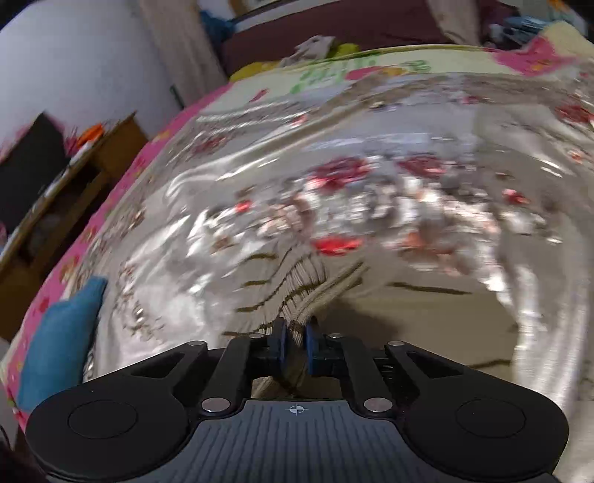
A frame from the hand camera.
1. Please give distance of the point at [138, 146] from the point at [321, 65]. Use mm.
1064 mm
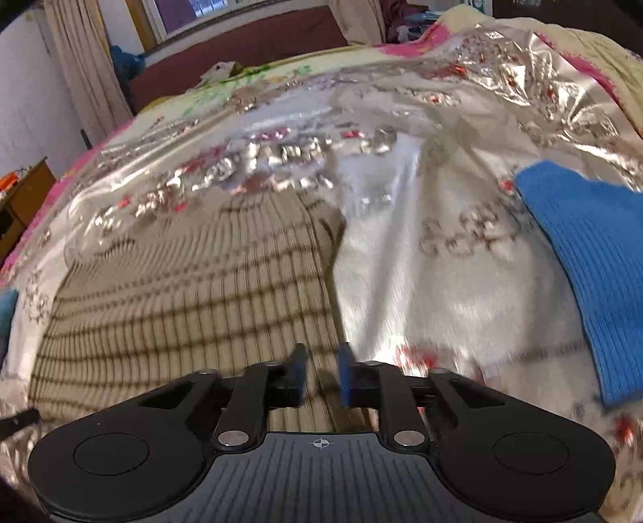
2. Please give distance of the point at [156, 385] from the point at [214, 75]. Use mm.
1832 mm
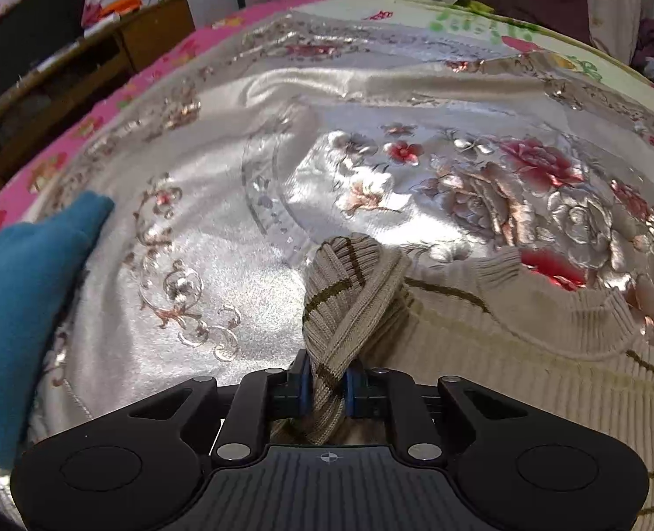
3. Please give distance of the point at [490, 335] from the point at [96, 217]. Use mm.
371 mm
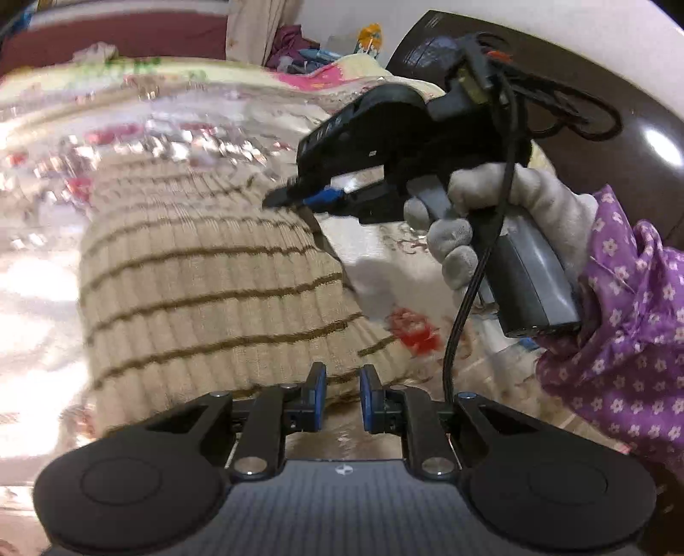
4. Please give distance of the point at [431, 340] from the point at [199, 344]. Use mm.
191 mm
